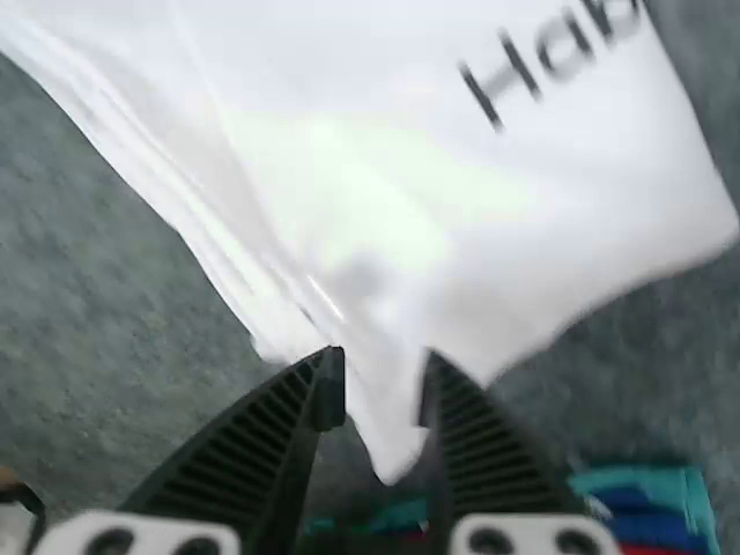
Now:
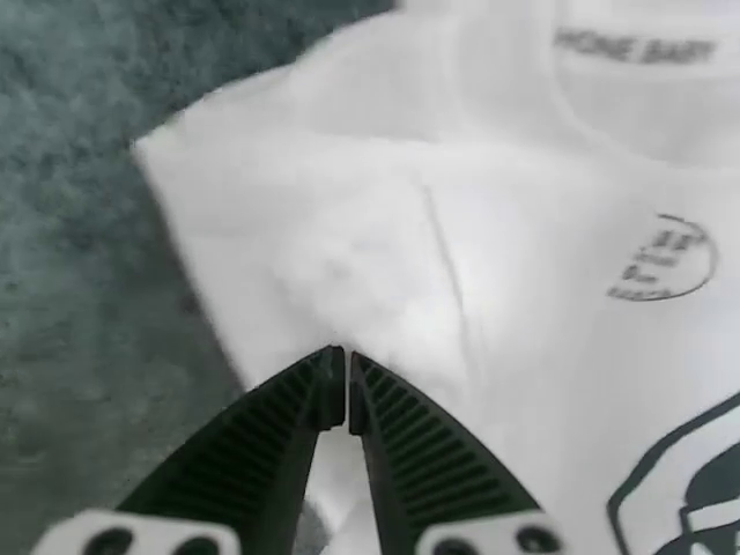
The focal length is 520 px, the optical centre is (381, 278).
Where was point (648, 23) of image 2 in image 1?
out of view
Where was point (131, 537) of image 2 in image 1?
on the gripper
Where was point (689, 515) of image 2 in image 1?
out of view
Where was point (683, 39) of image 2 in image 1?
out of view
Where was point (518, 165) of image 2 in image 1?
out of view
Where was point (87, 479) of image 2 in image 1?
out of view
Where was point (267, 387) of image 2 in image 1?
on the gripper
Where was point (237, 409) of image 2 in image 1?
on the gripper
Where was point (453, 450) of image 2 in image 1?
on the gripper
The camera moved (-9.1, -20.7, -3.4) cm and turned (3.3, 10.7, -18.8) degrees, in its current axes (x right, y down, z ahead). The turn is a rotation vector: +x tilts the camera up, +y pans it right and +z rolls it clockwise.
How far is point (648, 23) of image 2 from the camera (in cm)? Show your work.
Match in image 1: out of view, so can't triangulate
Depth by eye ~ 11.2 cm
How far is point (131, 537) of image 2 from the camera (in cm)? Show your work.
Match in image 1: it moves with the camera, so can't triangulate
Depth by eye ~ 7.1 cm
